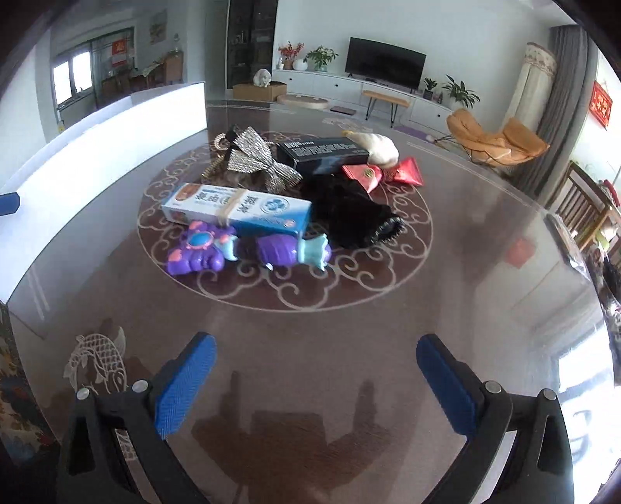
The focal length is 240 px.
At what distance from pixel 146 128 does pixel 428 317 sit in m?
0.446

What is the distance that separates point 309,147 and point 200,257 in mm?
182

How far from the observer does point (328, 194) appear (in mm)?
200

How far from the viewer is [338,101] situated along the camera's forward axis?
2.332 meters

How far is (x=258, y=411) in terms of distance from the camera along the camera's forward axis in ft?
0.390

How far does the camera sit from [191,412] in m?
0.111

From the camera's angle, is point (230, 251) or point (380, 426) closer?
point (380, 426)

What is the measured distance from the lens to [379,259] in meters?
0.203

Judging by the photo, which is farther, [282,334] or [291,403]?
[282,334]

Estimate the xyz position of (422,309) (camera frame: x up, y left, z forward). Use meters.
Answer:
(-0.034, -0.086, 0.175)

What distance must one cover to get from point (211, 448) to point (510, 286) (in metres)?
0.312

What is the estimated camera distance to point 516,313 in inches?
7.06

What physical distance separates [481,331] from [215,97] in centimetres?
378.6

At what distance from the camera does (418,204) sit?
0.270 meters

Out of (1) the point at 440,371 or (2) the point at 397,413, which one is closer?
(1) the point at 440,371

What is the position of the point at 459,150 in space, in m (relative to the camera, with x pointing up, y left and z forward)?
(1.094, -1.372, 1.760)

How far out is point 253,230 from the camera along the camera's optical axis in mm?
180

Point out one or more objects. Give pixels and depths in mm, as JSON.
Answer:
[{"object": "silver bow", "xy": [252, 159], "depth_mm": 196}, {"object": "round brown table", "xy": [485, 279], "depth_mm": 203}, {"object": "blue-white toothpaste box", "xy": [237, 209], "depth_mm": 186}, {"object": "red bow", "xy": [407, 172], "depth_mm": 281}, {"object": "black box", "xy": [322, 153], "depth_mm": 251}, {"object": "purple toy", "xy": [202, 248], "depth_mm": 162}]
